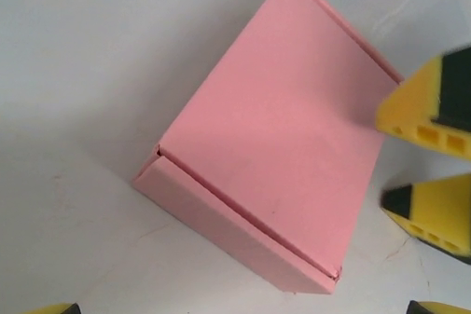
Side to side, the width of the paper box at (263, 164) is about 10 cm.
